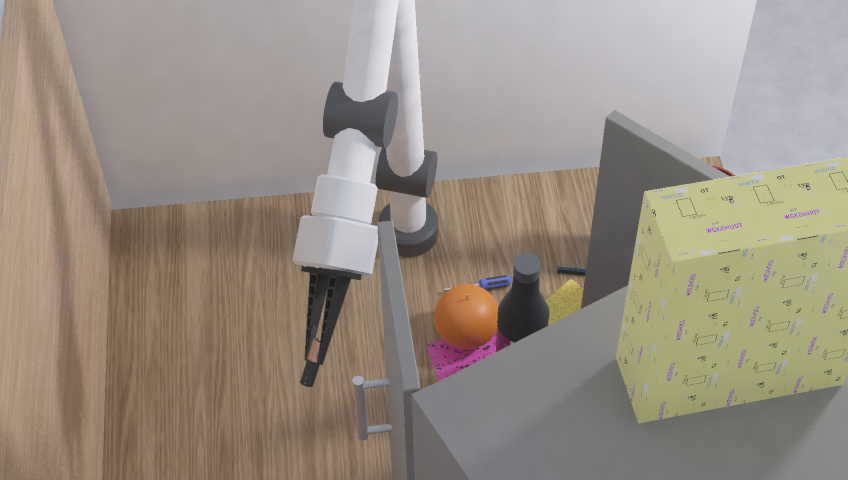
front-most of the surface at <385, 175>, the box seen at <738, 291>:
box seen at <738, 291>
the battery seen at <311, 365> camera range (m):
1.5
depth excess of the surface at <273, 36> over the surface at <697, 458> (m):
0.6
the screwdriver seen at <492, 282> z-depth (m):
1.9
